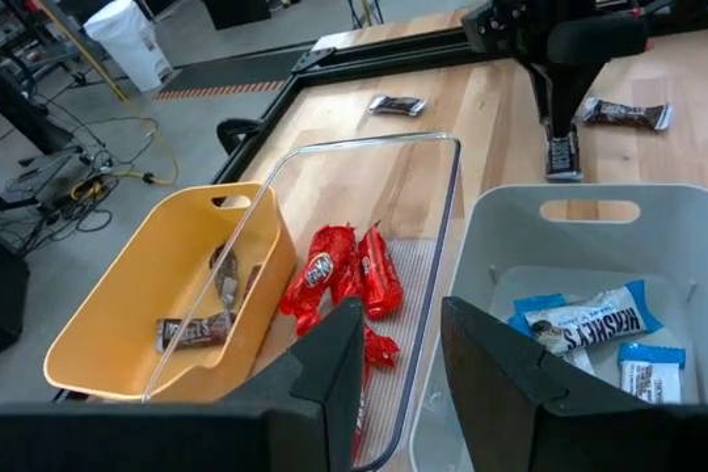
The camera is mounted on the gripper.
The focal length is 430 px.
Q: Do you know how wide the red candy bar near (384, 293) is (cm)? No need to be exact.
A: ~3 cm
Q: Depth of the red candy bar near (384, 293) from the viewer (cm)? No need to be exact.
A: ~33 cm
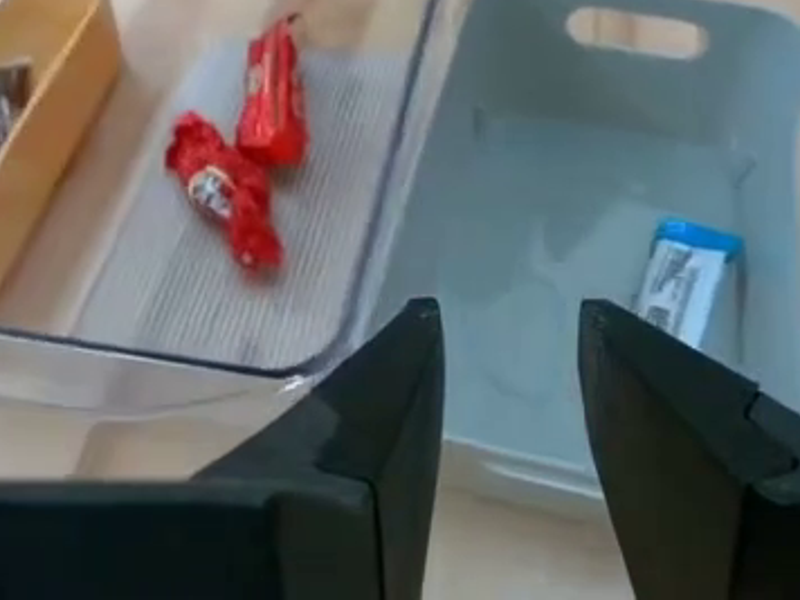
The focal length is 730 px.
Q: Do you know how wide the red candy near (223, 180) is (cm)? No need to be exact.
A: ~3 cm
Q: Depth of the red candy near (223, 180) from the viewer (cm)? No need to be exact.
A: ~30 cm
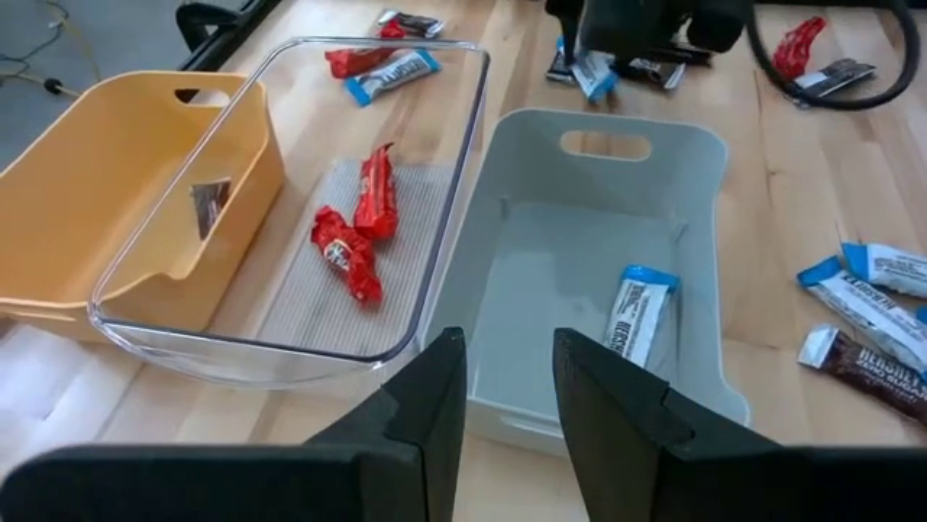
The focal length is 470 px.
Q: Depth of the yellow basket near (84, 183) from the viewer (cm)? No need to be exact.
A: ~34 cm
